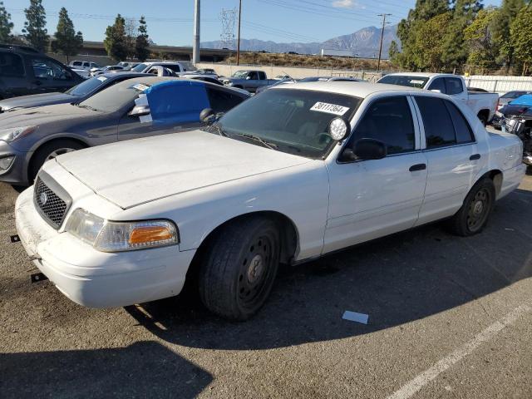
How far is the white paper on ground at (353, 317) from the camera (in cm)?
334.8
